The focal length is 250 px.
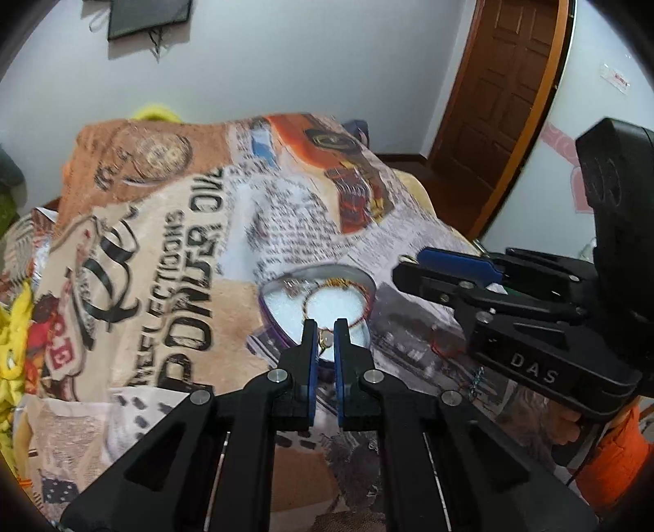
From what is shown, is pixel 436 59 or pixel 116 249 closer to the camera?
pixel 116 249

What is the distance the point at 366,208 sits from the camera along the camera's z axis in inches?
14.64

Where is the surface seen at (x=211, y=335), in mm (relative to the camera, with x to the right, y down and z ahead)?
(-88, 54, 171)

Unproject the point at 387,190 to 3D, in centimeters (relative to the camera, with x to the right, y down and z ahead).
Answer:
(10.4, -12.8, 42.0)

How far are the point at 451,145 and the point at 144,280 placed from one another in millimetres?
2154

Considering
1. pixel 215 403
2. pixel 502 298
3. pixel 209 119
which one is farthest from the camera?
pixel 209 119

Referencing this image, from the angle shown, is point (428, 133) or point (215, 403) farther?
point (428, 133)

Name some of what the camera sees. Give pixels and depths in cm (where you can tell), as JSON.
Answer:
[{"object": "thin chain", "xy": [476, 381]}, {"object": "round red-and-gold bracelet", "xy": [339, 283]}, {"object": "small tin", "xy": [315, 268], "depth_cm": 23.1}, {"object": "wooden door", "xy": [503, 82], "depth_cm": 108.0}, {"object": "pale stone", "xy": [407, 258]}]

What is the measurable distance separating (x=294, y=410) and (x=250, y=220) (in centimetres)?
22.4

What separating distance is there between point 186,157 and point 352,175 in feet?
1.092

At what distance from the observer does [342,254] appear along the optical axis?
0.932ft

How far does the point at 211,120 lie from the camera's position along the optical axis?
3.464 ft

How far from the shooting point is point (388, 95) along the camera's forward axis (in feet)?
4.703

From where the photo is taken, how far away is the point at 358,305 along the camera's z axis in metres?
0.208

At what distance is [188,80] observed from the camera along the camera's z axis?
2.700ft

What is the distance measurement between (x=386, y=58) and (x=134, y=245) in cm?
172.7

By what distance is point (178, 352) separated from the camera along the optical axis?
0.142 metres

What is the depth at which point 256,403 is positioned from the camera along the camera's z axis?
0.065 m
